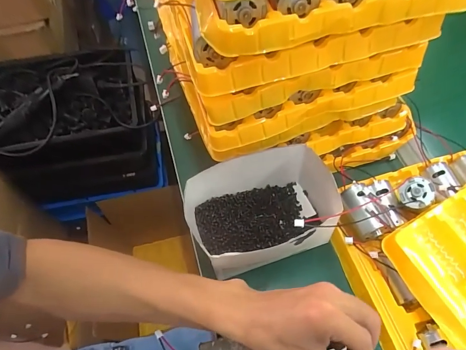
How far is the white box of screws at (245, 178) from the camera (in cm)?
35.6
